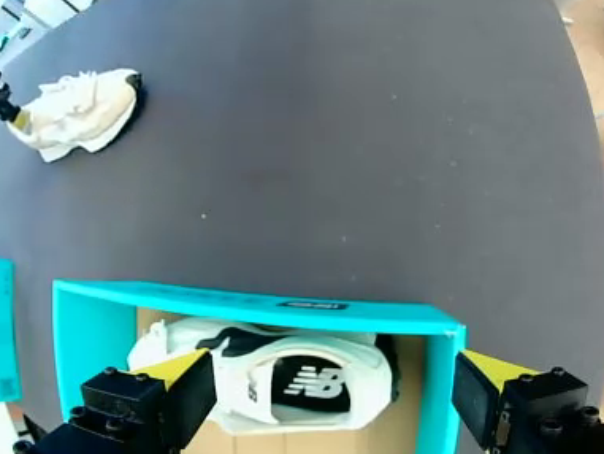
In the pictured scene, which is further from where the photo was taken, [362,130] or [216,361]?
[362,130]

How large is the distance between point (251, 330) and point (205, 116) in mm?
284

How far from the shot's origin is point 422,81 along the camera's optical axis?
354 millimetres

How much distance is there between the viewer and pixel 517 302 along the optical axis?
29.3cm

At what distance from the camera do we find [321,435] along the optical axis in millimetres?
317

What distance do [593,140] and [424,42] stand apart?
0.254m

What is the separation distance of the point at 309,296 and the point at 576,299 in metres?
0.303

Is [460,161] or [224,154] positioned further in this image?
[224,154]

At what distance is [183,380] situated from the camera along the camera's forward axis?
0.090m

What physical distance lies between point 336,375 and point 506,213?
24.1cm

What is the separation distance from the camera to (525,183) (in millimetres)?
308

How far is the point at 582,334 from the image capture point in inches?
10.40

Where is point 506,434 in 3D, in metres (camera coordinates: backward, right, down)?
(-0.062, 0.051, 0.054)

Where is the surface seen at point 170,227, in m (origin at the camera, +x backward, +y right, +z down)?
(-0.407, -0.169, 0.001)

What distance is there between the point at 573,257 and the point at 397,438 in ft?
0.918

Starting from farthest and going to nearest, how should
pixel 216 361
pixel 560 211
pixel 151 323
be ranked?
pixel 151 323, pixel 560 211, pixel 216 361

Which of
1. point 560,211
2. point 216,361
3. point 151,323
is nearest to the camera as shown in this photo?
point 216,361

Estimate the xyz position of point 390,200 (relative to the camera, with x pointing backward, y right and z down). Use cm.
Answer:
(-34.3, 9.3, -2.8)

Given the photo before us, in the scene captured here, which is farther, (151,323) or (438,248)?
(151,323)

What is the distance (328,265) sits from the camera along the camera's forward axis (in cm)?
34.9

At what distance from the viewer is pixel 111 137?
440 mm

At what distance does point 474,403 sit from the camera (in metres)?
0.084

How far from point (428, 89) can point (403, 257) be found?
0.657 feet
